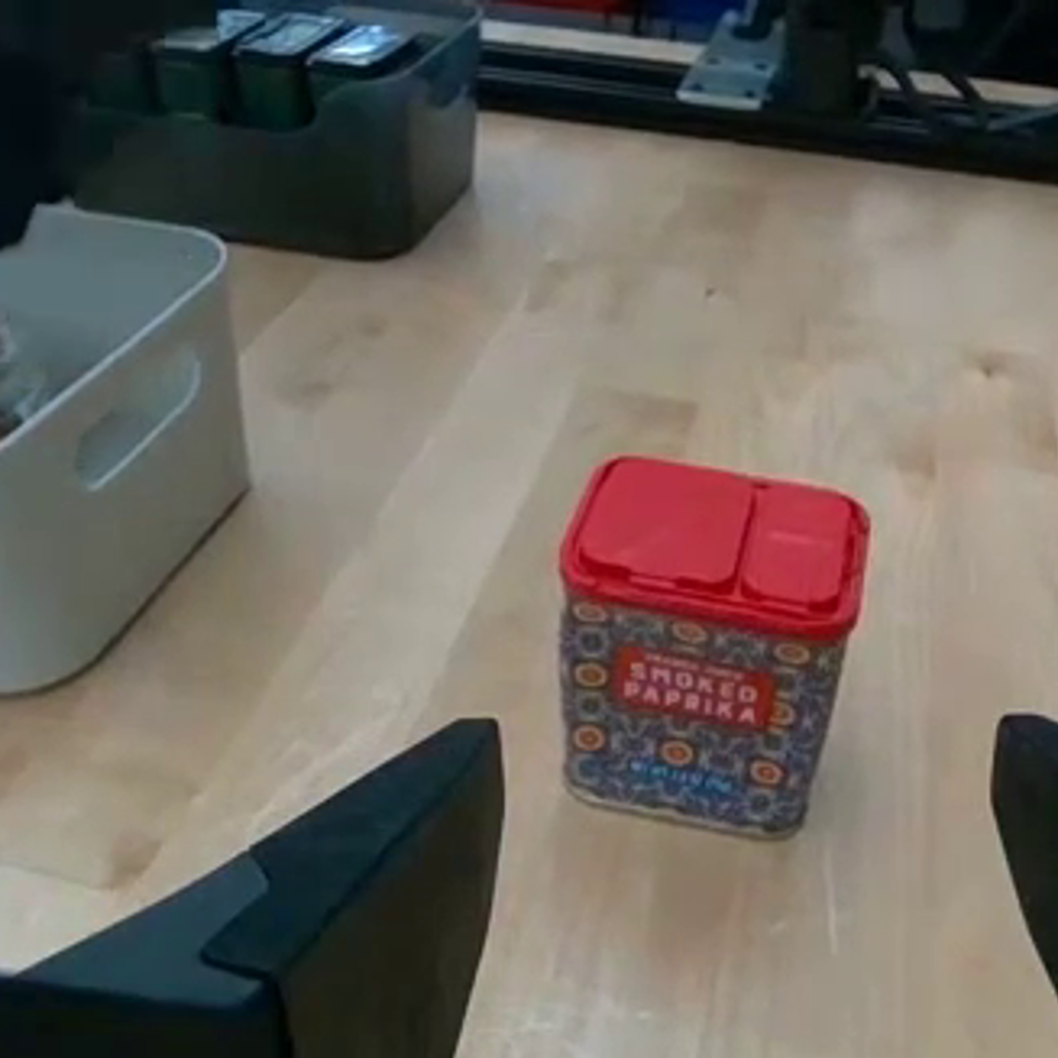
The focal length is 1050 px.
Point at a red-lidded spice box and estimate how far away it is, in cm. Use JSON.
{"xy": [713, 651], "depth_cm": 22.9}
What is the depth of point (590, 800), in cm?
27.4
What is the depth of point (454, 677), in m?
0.30
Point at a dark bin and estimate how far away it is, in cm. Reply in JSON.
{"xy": [328, 189], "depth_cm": 46.8}
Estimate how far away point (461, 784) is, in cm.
9.1
